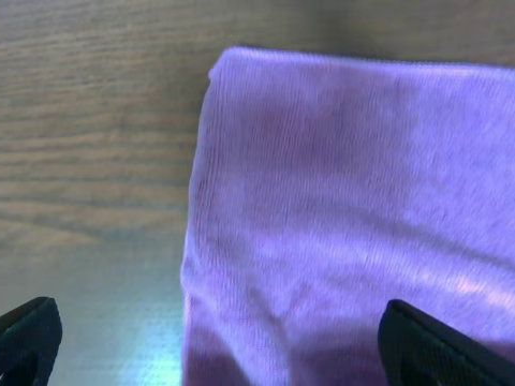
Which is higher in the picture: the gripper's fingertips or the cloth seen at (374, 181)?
the cloth seen at (374, 181)
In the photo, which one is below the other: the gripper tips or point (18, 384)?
point (18, 384)
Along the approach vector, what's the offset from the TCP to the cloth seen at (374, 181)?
about 115 mm
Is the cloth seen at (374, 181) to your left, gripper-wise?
no
